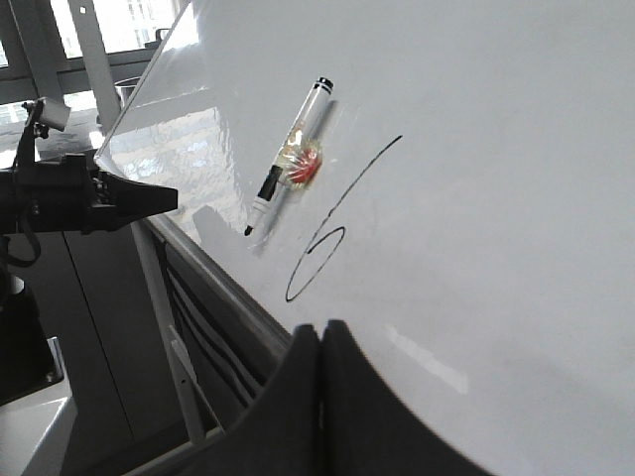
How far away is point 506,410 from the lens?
219mm

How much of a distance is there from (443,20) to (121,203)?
1.060ft

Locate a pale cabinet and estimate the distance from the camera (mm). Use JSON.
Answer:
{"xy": [94, 328], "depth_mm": 1113}

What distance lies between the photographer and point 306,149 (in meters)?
0.387

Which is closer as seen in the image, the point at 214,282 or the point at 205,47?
the point at 214,282

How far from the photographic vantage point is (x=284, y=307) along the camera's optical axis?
0.347 metres

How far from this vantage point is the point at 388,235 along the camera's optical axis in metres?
0.311

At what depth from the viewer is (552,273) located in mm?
229

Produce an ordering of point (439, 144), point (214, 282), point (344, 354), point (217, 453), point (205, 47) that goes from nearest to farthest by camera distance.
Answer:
1. point (217, 453)
2. point (344, 354)
3. point (439, 144)
4. point (214, 282)
5. point (205, 47)

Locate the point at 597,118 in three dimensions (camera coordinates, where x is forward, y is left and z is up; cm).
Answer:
(24.5, -13.8, 5.5)

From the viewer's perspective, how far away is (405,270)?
0.954 ft

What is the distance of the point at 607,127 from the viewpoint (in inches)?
9.41

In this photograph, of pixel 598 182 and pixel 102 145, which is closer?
pixel 598 182

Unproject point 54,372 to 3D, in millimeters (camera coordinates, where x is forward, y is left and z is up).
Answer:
(479, 261, -141)

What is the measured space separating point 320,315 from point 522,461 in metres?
0.149

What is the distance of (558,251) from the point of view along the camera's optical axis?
232 mm

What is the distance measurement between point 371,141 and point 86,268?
90.1cm

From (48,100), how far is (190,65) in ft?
1.126
